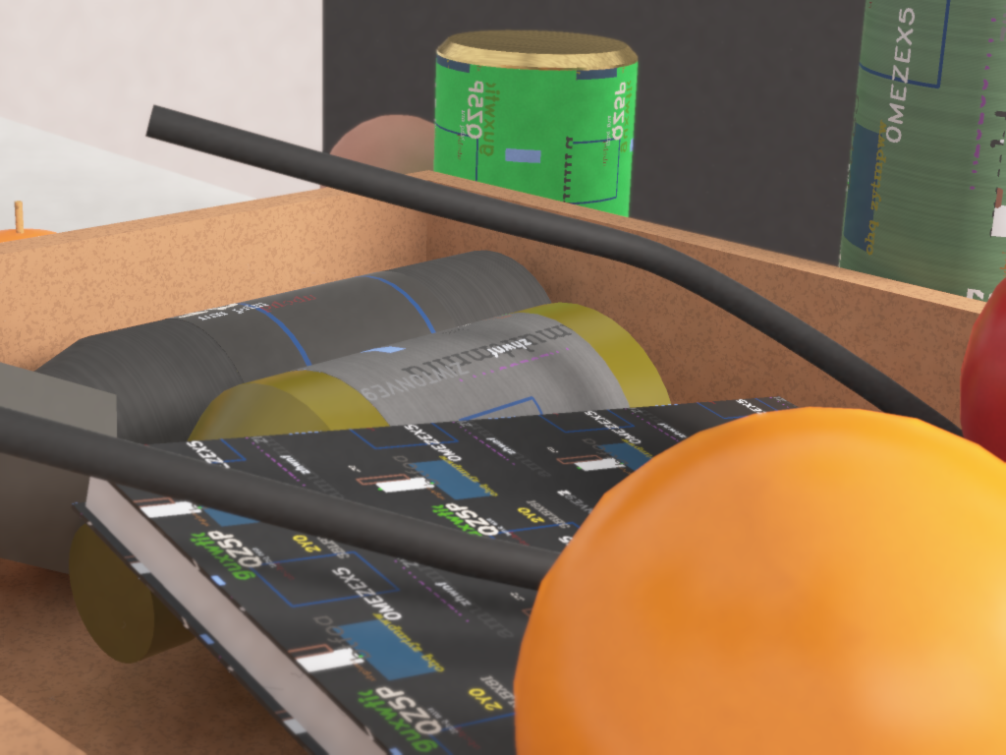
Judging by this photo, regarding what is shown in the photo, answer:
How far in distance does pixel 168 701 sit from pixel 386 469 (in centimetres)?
8.4

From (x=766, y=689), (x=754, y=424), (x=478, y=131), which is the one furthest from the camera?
(x=478, y=131)

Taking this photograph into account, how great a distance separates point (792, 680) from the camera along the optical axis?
0.170 m

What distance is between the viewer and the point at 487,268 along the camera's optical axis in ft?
1.638

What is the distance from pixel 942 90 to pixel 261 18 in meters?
1.291

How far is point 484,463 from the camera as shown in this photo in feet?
1.121

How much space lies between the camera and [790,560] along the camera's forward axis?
0.575 ft

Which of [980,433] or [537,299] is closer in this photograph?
[980,433]

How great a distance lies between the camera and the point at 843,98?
2712mm

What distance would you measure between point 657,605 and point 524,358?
22.1cm

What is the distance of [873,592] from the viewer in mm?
172

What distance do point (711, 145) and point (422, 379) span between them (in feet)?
8.166

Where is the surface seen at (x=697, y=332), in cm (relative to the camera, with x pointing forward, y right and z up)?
(48.8, 5.6, 1.3)

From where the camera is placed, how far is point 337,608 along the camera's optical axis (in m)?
0.271

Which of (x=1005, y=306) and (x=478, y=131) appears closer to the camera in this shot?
(x=1005, y=306)

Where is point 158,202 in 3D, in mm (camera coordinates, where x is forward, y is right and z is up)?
(838, -171, 87)

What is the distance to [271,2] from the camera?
1.647m

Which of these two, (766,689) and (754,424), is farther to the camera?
(754,424)

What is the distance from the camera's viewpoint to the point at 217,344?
42.6 cm

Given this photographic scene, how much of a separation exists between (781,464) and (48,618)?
263mm

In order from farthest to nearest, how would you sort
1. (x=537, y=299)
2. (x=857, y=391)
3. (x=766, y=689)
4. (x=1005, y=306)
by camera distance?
(x=537, y=299) → (x=857, y=391) → (x=1005, y=306) → (x=766, y=689)

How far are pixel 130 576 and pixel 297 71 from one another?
1.402m

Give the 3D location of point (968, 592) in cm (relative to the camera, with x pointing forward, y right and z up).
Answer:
(17.3, 4.8, -2.2)
